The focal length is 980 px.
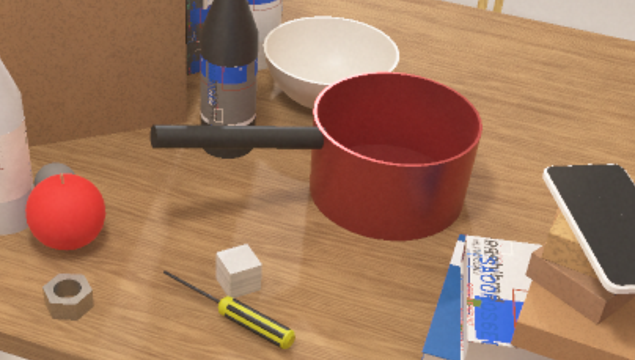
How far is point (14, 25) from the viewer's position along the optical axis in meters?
0.972

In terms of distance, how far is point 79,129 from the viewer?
107.1 cm

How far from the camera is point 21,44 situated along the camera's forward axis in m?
0.987

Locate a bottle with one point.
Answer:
[228, 49]

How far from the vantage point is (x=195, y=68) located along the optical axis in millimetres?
1201

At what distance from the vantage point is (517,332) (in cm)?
78.5

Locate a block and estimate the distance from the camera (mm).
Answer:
(238, 271), 881 mm

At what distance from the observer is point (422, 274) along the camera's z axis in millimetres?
944

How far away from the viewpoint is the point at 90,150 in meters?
1.064

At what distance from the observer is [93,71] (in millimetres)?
1036
